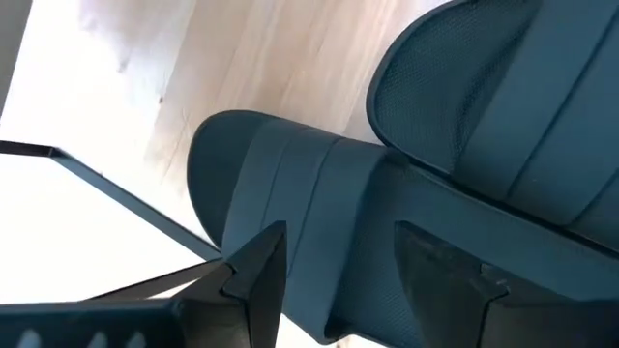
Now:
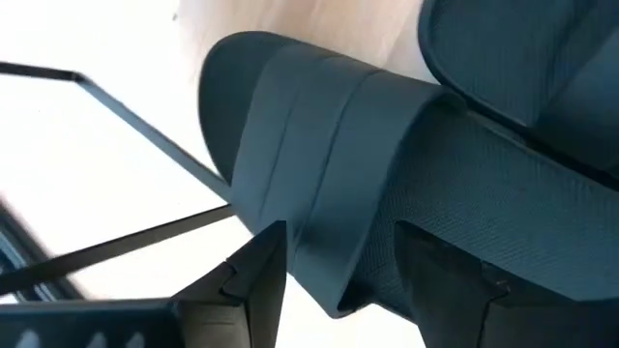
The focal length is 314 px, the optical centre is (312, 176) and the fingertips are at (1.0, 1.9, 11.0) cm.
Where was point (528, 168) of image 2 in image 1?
[457, 204]
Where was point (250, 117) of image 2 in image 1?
[240, 180]
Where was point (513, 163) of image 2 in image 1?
[445, 201]
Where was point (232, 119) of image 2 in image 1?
[219, 183]
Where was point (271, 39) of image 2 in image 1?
[256, 115]
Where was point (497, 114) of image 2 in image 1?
[428, 166]
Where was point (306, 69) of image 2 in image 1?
[286, 138]
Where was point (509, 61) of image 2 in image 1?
[430, 127]
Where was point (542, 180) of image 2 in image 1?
[468, 213]
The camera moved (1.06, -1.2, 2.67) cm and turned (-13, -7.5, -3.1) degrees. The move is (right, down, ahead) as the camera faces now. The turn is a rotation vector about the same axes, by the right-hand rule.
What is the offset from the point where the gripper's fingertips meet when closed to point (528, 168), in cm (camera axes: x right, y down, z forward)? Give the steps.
In image 1: (457, 204)
Lens distortion: small
With the camera's turn undone = (457, 204) rotated by (13, 7.5, 3.1) degrees = (511, 141)
Disparity in y = 141 - 168 = -27 px
Pixels from centre = 141 - 176 = -35 px
Depth = (focal length × move down - pixels from centre × move ahead) / disparity = (314 × (-1.2) - (-35) × 2.67) / (-27) = (-376.8 - (-93.45)) / (-27) = -283.35 / (-27) = 10.5 cm
Right of the camera = (x - centre x) × depth / focal length = (528 - 312) × 10.5 / 314 = 7.2 cm
Down from the camera = (y - centre y) × depth / focal length = (168 - 176) × 10.5 / 314 = -0.3 cm
Offset = (right, down, depth) - fingertips = (7.2, -0.3, 10.5) - (1.0, 1.9, 11.0) = (6.2, -2.2, -0.5) cm
Between the fingers? no
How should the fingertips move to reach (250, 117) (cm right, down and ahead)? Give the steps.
In image 1: (240, 180)
Lens distortion: small
With the camera's turn undone = (240, 180) rotated by (13, 7.5, 3.1) degrees = (283, 105)
Disparity in x = 283 - 250 = 33 px
Pixels from centre = 283 - 312 = -29 px
Depth = (focal length × move right - pixels from centre × move ahead) / disparity = (314 × 1.06 - (-29) × 2.67) / 33 = (332.84 - (-77.43)) / 33 = 410.27 / 33 = 12.4 cm
Right of the camera = (x - centre x) × depth / focal length = (250 - 312) × 12.4 / 314 = -2.4 cm
Down from the camera = (y - centre y) × depth / focal length = (117 - 176) × 12.4 / 314 = -2.3 cm
Offset = (right, down, depth) - fingertips = (-2.4, -2.3, 12.4) - (1.0, 1.9, 11.0) = (-3.4, -4.2, 1.4) cm
Between the fingers? no
